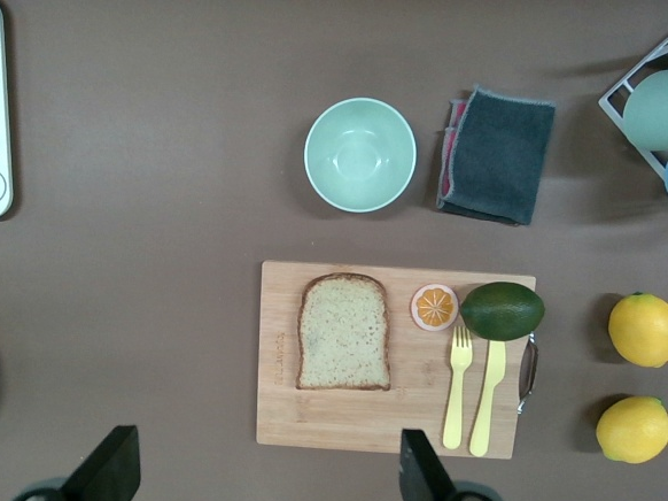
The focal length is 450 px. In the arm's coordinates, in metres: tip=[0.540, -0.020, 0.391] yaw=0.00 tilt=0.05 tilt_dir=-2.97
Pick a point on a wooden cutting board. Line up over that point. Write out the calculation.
Wooden cutting board: pixel (332, 418)
Going straight down, the gripper lands at: (308, 288)
Offset right in the image ≈ 0.029 m
Offset up in the image ≈ -0.169 m
Image right, in the arm's axes = (cos(yaw), sin(yaw)) = (cos(0.00), sin(0.00)) = (1.000, 0.000)
Image up, in the arm's axes = (-sin(yaw), cos(yaw)) = (0.000, 1.000)
Move = offset right × image right + offset up × image up = 0.029 × (1.000, 0.000) + (-0.169) × (0.000, 1.000) = (0.029, -0.169) m
Goal = tip + move = (0.540, -0.020) + (0.029, -0.169) = (0.569, -0.189) m
Length of the move = √(0.029² + (-0.169)²) = 0.171 m
Lined up to begin with (within 0.02 m)? 0.171 ≥ 0.02, so no
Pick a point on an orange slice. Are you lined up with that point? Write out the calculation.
Orange slice: pixel (434, 305)
Going straight down, the gripper lands at: (308, 288)
Offset right in the image ≈ 0.151 m
Offset up in the image ≈ -0.021 m
Image right, in the arm's axes = (cos(yaw), sin(yaw)) = (cos(0.00), sin(0.00)) = (1.000, 0.000)
Image up, in the arm's axes = (-sin(yaw), cos(yaw)) = (0.000, 1.000)
Move = offset right × image right + offset up × image up = 0.151 × (1.000, 0.000) + (-0.021) × (0.000, 1.000) = (0.151, -0.021) m
Goal = tip + move = (0.540, -0.020) + (0.151, -0.021) = (0.691, -0.041) m
Length of the move = √(0.151² + (-0.021)²) = 0.152 m
Lined up (within 0.02 m)? 0.152 ≥ 0.02, so no
